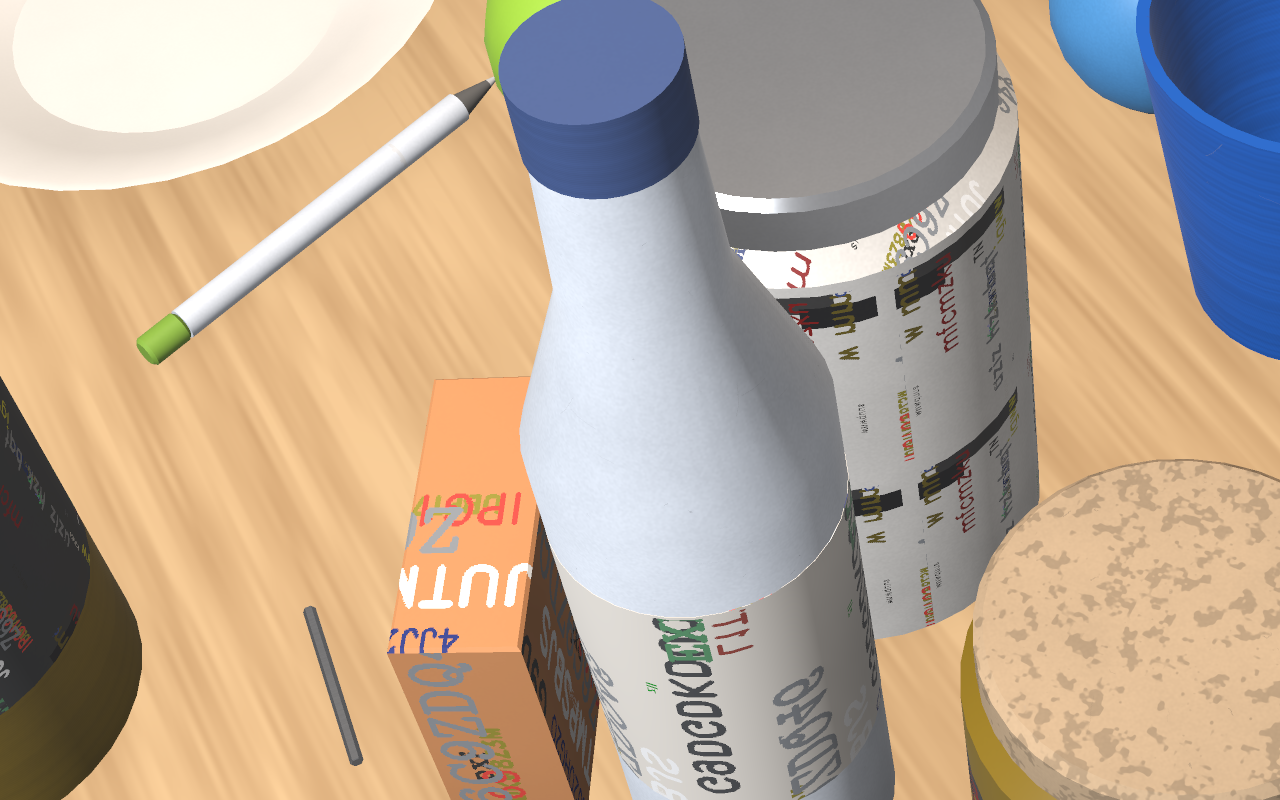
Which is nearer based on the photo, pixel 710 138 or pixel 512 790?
pixel 710 138

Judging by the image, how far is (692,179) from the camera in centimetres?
41.0

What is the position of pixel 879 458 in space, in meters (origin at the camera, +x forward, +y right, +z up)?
(0.535, 0.051, -0.012)

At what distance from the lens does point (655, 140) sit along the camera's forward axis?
0.40 m

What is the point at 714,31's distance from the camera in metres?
0.51

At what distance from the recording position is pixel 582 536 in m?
0.46

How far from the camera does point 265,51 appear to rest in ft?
2.47

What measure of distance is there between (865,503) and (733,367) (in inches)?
4.63

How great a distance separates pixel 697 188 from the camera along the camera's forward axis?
0.41 meters

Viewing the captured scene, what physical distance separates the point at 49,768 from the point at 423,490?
125mm

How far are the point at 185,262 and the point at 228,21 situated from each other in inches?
3.72

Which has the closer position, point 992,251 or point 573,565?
point 573,565

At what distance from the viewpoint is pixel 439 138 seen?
71.9 centimetres

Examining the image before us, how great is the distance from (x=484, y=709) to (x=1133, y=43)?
25.0cm

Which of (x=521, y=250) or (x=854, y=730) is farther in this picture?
(x=521, y=250)

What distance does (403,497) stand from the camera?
64.5 cm

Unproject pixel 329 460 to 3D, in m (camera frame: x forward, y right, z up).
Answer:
(0.656, -0.081, -0.016)
